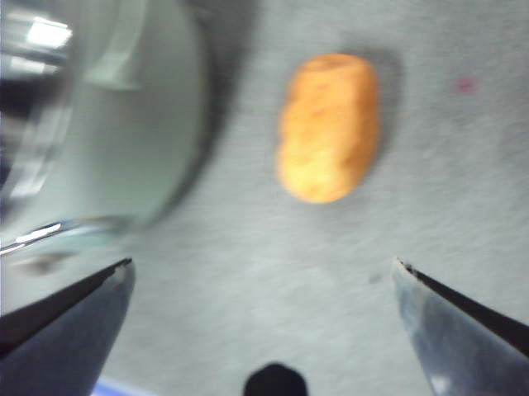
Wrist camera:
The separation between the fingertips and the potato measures 12.0 centimeters.
